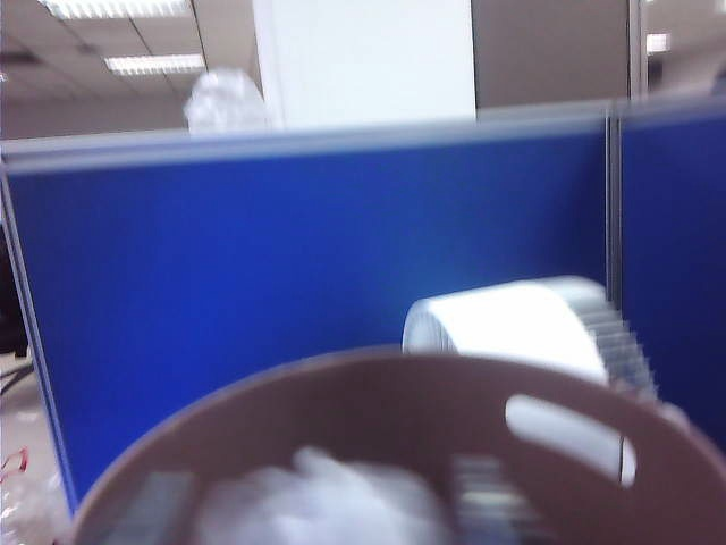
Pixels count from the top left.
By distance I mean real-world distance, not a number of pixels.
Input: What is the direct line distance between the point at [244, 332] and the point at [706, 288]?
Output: 0.440 metres
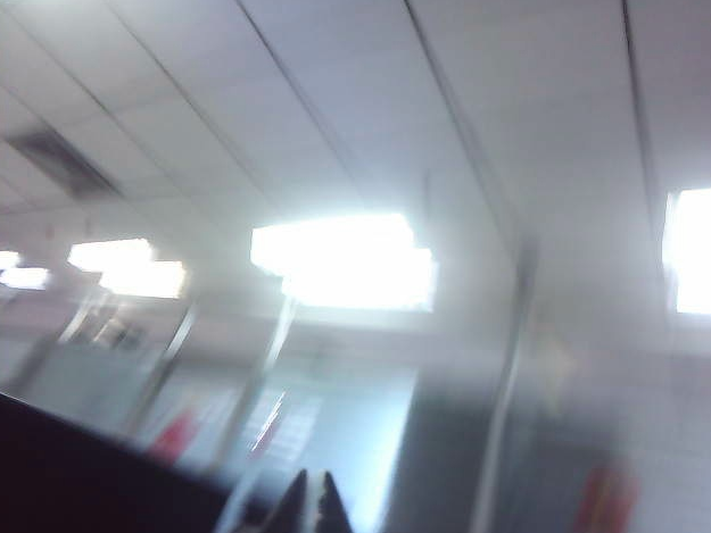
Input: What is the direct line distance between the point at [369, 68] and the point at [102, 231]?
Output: 2.207 metres
